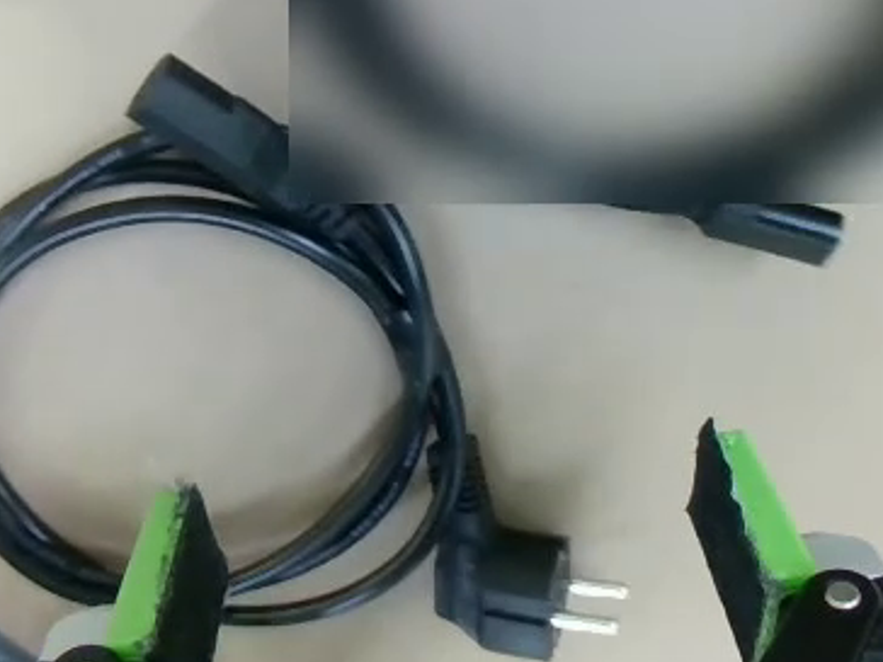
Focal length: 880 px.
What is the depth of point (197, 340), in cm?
23.4
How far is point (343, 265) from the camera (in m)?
0.215
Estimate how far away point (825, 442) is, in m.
0.250
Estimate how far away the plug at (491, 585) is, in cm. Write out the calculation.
Physical size ≈ 3.6 cm
Opposite edges: (454, 624), (543, 534)
Size in pixels = sqrt((543 - 454)^2 + (624 - 534)^2) = 127 px
Depth = focal length * physical size / size in pixels = 880 * 3.6 / 127 = 24.9 cm
